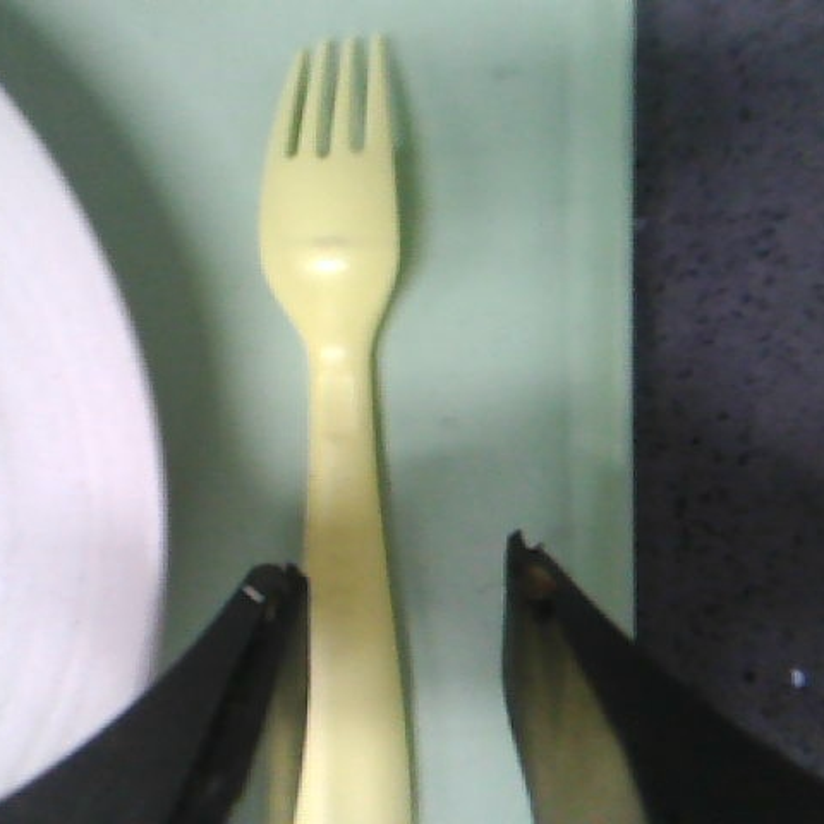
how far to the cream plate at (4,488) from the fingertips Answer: 9.4 centimeters
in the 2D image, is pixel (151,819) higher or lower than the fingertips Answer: lower
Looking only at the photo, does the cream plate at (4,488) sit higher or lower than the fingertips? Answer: higher
